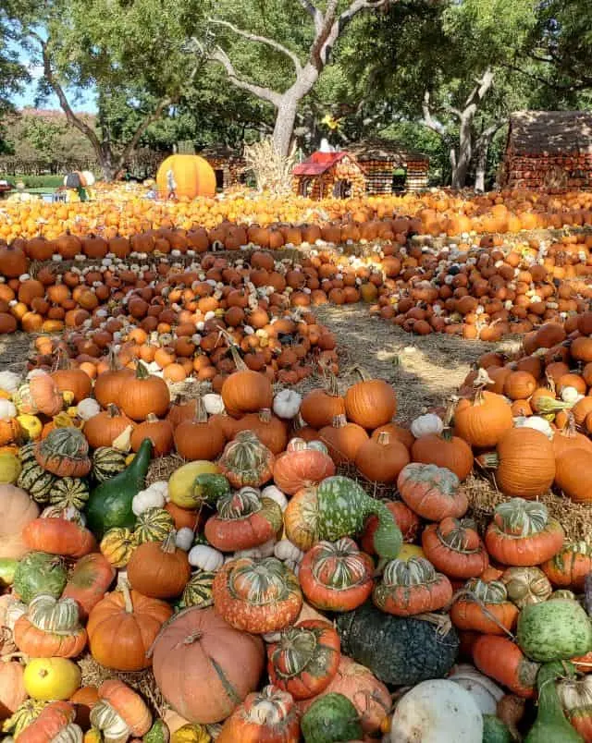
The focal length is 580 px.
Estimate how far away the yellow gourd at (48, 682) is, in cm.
214.1
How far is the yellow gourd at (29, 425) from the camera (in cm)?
303.3
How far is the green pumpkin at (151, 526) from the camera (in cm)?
245.1
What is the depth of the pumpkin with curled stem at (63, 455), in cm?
266.2
